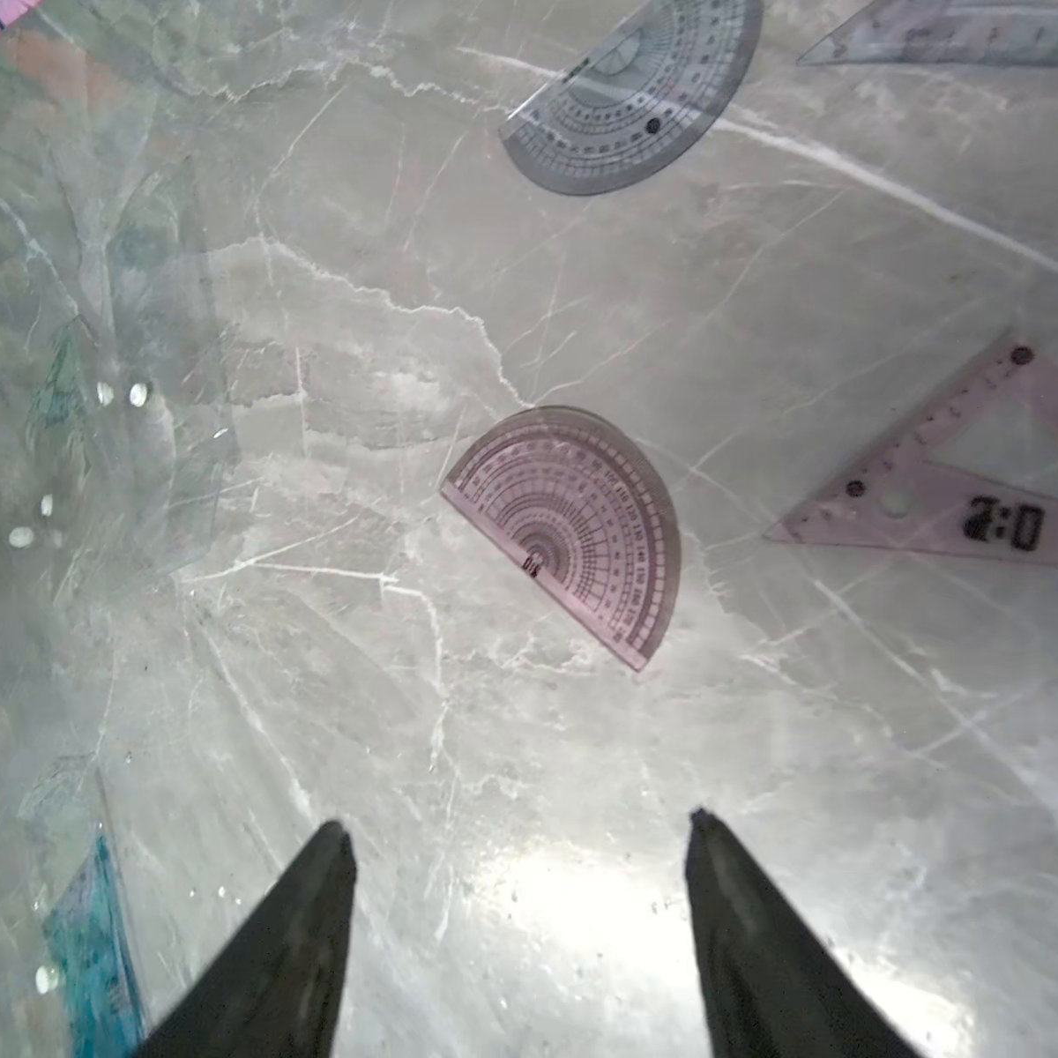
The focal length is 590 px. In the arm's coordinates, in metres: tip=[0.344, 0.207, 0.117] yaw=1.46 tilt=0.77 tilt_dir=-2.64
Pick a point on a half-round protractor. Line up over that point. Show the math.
Half-round protractor: pixel (555, 482)
Going straight down, the gripper lands at: (671, 733)
Offset right in the image ≈ -0.037 m
Offset up in the image ≈ 0.077 m
Image right, in the arm's axes = (cos(yaw), sin(yaw)) = (cos(1.46), sin(1.46)) = (0.111, 0.994)
Image up, in the arm's axes = (-sin(yaw), cos(yaw)) = (-0.994, 0.111)
Move = offset right * image right + offset up * image up = -0.037 * (0.111, 0.994) + 0.077 * (-0.994, 0.111) = (-0.081, -0.028) m
New position = tip + move = (0.344, 0.207) + (-0.081, -0.028) = (0.263, 0.179) m
Distance to move = sqrt((-0.081)^2 + (-0.028)^2) = 0.086 m
Already lined up (within 0.02 m)? 0.086 >= 0.02, so no
